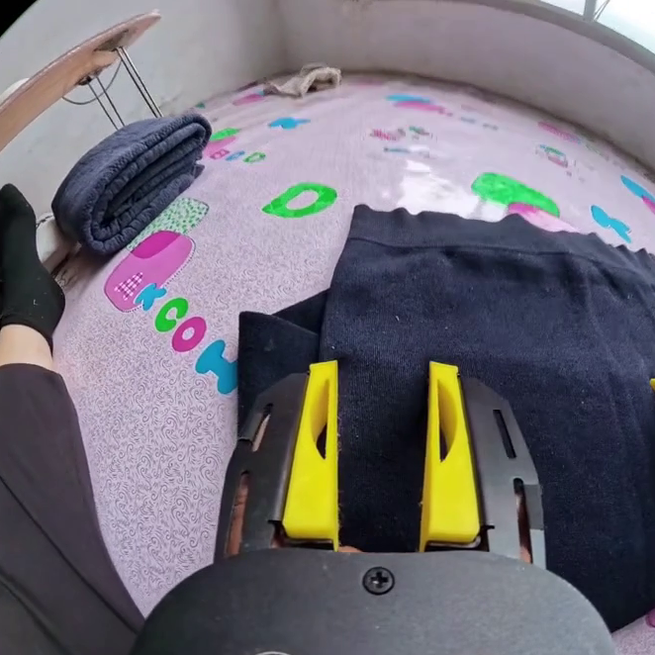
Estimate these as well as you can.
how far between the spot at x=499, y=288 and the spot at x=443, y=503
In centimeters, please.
Best guess: 21.0 cm.
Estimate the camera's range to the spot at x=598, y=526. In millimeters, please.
Estimated at 88 mm.
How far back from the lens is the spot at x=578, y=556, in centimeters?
Looks like 8.4 cm.
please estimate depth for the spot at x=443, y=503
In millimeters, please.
The spot at x=443, y=503 sits about 57 mm away.
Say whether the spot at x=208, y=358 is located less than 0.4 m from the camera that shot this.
Yes.
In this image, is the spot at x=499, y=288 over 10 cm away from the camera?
Yes.
